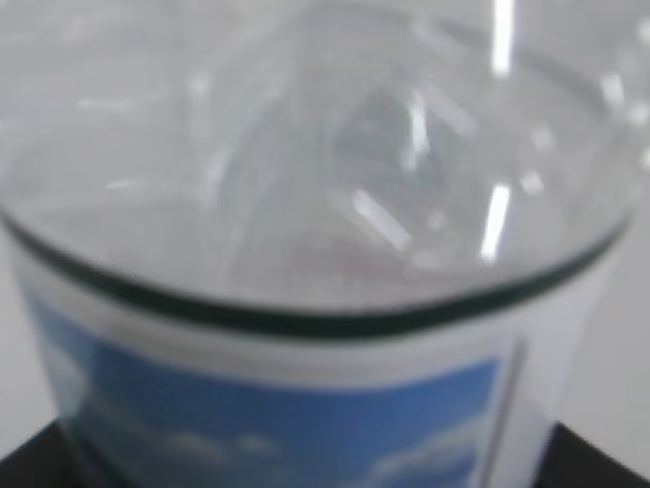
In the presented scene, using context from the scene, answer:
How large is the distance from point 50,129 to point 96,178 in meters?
0.029

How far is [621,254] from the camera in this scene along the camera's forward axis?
0.261 meters

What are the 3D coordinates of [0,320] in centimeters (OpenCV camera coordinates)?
(-23.3, 5.4, 44.5)

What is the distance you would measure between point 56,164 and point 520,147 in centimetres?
20.2

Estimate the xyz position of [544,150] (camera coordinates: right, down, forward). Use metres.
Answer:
(0.094, -0.040, 0.272)

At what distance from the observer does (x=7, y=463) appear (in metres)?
0.077

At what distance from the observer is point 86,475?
0.248 feet

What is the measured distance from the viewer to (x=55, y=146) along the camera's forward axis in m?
0.273

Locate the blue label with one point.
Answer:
(272, 440)

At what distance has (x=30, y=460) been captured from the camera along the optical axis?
0.078 m

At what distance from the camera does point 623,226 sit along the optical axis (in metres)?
0.264

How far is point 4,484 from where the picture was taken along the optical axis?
0.072m

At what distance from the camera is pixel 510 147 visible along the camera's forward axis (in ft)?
0.893
